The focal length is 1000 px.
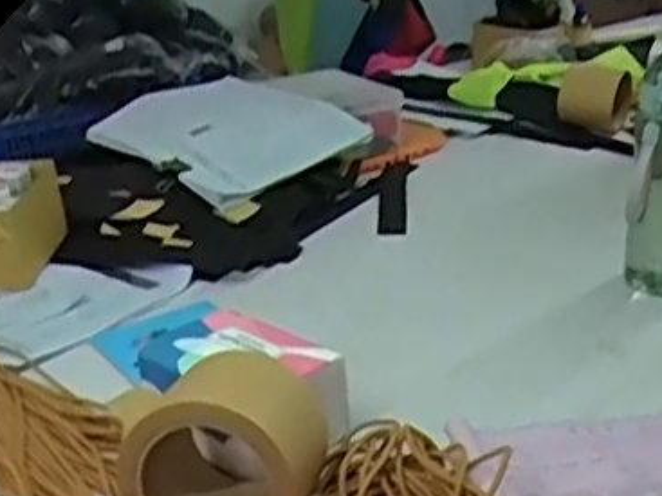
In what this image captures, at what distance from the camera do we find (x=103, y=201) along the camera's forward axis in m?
1.101

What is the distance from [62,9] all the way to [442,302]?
148.2cm

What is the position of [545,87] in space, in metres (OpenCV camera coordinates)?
(0.293, -0.219, 1.357)

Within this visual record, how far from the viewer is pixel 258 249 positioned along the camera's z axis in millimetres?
986

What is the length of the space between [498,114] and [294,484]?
2.938 feet

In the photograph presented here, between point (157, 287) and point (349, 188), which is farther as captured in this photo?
point (349, 188)

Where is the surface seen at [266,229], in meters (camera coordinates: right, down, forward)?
(-0.065, -0.018, 1.011)

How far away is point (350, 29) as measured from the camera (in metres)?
2.359

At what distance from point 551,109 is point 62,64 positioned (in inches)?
44.09

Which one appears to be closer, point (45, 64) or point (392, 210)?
point (392, 210)

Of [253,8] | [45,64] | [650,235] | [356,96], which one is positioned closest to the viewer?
[650,235]

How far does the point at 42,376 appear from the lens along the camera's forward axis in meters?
0.793

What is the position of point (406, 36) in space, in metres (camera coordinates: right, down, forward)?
(0.188, -0.521, 2.478)

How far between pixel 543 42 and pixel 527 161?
222 millimetres

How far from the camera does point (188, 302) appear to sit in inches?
35.94

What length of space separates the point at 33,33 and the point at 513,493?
181.7 centimetres

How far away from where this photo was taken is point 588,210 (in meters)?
1.301

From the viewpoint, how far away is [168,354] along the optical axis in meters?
0.683

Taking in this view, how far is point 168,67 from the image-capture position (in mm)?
2203

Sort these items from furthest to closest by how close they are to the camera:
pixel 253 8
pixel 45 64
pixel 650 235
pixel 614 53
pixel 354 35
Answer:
pixel 253 8
pixel 354 35
pixel 45 64
pixel 614 53
pixel 650 235

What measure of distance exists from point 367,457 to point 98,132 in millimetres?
680

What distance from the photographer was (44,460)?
68.0 cm
